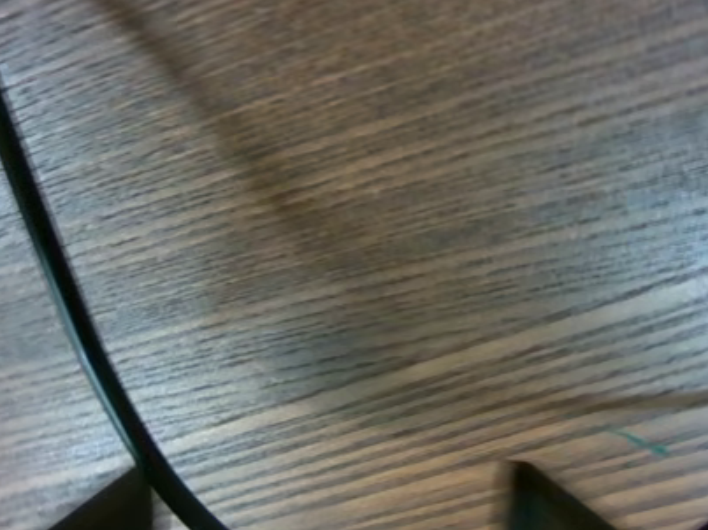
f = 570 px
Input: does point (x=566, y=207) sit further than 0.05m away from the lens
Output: yes
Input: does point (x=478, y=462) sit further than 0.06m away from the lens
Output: yes
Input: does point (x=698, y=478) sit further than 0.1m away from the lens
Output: yes
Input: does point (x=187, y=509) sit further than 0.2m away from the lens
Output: no
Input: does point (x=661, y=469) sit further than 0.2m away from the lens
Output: no
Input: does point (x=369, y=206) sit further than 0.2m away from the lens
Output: no
